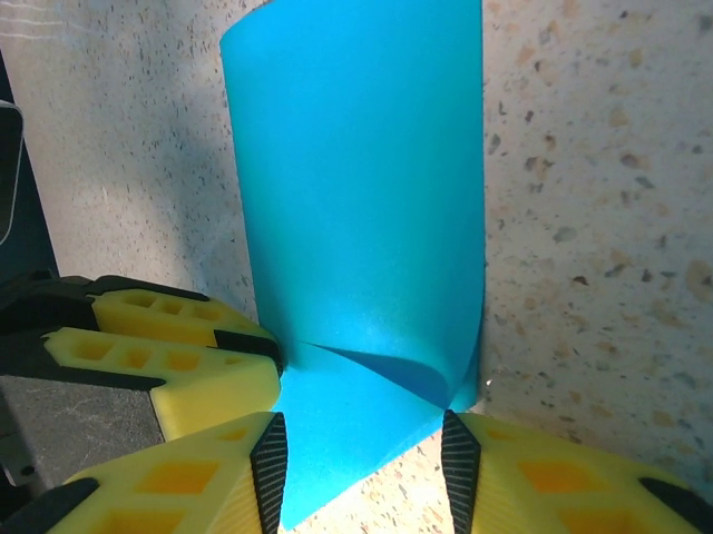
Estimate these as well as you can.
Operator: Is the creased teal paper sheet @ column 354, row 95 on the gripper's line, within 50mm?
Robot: no
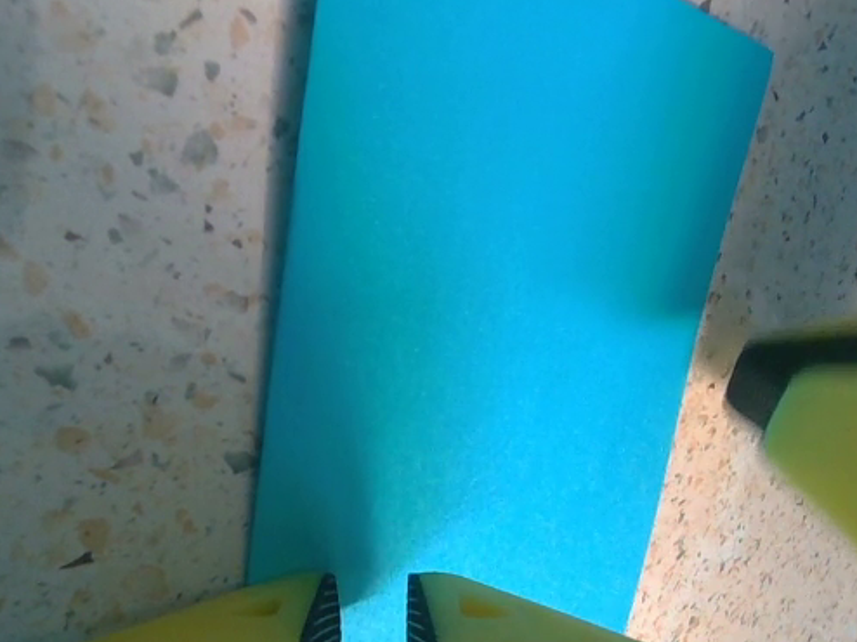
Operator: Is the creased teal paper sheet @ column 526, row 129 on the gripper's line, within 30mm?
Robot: no
